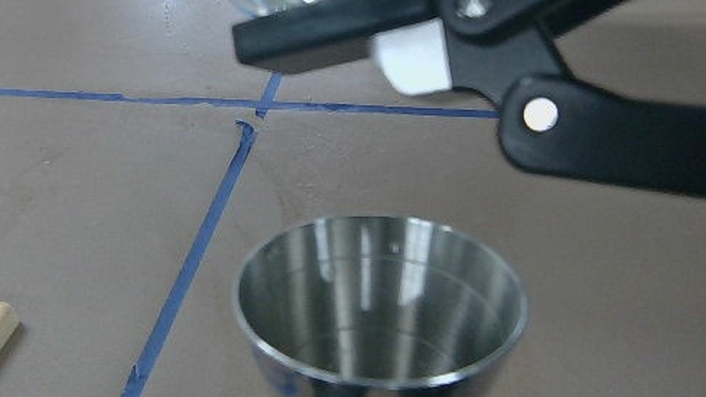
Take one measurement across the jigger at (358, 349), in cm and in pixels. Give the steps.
Real size ~ 5.7 cm
Opposite edges: (253, 349), (510, 349)
Apparent size = 510 - 253 = 257 px
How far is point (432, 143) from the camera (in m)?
0.504
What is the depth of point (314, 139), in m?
0.521
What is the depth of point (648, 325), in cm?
36.1
